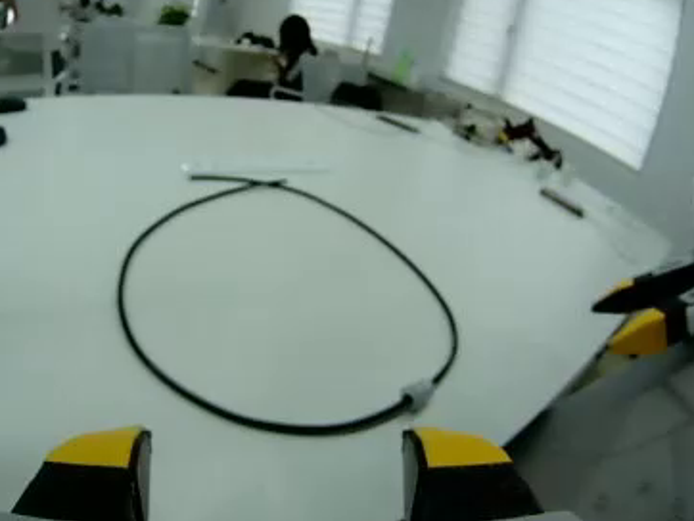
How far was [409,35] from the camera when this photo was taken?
2709 millimetres

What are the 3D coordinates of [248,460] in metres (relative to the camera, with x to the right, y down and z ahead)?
(-0.063, 0.138, 0.248)

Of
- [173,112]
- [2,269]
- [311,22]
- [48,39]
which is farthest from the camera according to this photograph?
[311,22]

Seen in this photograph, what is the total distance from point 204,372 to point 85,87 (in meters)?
1.26

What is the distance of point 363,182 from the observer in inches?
30.21

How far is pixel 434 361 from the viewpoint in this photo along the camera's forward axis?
1.292 feet

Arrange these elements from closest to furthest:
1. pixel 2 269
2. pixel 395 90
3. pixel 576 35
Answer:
pixel 2 269 < pixel 576 35 < pixel 395 90

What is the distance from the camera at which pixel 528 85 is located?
7.149 feet

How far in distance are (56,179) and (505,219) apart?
0.85m

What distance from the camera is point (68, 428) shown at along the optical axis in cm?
21.2

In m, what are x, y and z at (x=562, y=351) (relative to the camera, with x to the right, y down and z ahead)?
(0.288, 0.118, 0.473)

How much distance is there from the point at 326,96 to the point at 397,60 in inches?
57.98

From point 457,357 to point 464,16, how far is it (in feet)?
8.92

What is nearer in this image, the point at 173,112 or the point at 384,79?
the point at 173,112

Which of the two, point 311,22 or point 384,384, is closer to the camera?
point 384,384

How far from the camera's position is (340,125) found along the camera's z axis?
3.749 feet

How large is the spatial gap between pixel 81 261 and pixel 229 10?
17.193 feet

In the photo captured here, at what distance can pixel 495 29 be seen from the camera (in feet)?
7.28

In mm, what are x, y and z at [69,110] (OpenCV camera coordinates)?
(-644, -363, 751)

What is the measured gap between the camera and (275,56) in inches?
103.62

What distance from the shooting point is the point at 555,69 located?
2.02 meters

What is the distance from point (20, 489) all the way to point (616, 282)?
3.248 ft

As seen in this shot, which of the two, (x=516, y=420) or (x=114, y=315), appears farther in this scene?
(x=516, y=420)
